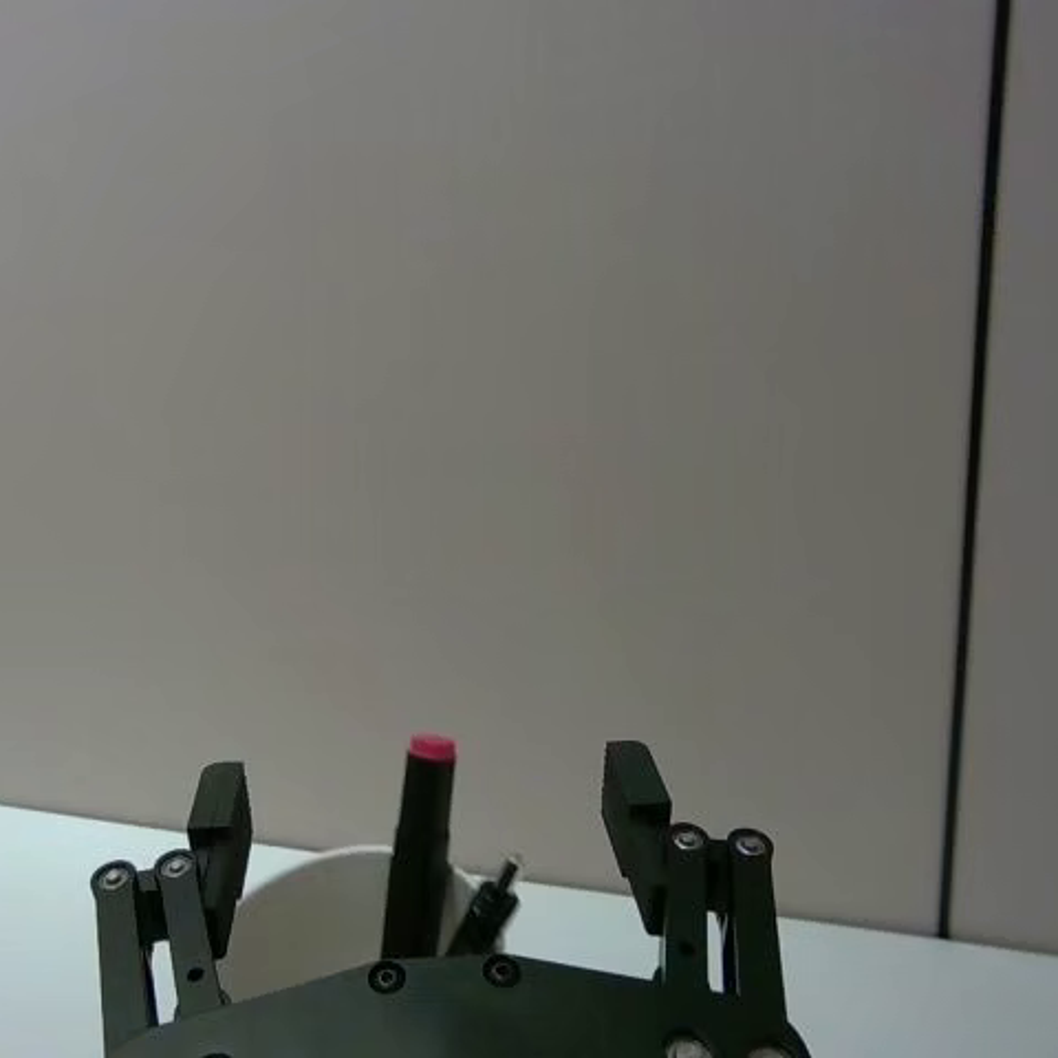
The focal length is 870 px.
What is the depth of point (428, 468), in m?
0.365
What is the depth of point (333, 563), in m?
0.398
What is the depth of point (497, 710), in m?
0.393
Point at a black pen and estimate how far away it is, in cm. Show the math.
Pixel: (422, 847)
Endpoints: (393, 845), (448, 851)
Span in pixels = sqrt((448 - 393)^2 + (851 - 845)^2) = 55 px
True span: about 1.6 cm
Distance from the camera = focal length * true span / span in pixels = 870 * 1.6 / 55 = 25.3 cm
